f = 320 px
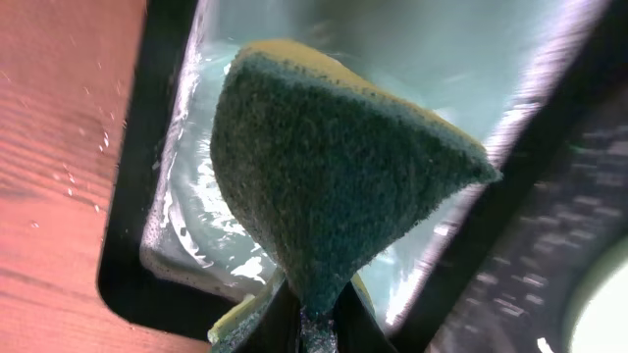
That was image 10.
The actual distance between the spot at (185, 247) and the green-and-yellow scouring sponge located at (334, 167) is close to 16.4 cm.
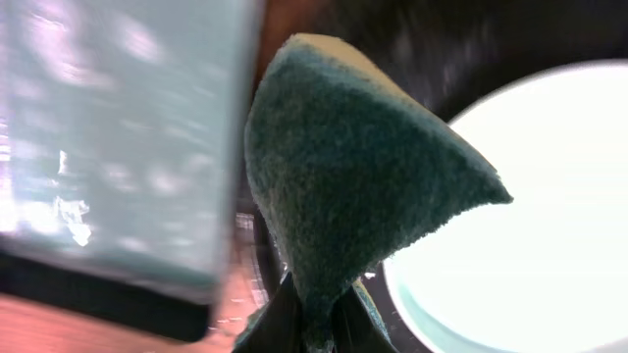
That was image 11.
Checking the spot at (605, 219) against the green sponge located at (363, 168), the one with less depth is the green sponge located at (363, 168).
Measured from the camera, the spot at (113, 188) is 20.6 cm away.
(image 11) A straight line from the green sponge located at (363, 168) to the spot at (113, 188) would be 19.3 cm long.
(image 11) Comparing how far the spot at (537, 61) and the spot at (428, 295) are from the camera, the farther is the spot at (428, 295).
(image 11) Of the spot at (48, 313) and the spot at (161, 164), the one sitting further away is the spot at (48, 313).
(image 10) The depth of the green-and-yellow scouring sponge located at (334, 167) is 7.1 cm.
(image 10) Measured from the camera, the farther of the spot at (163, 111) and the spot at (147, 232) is the spot at (147, 232).
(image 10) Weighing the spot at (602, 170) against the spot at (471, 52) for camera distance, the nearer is the spot at (471, 52).
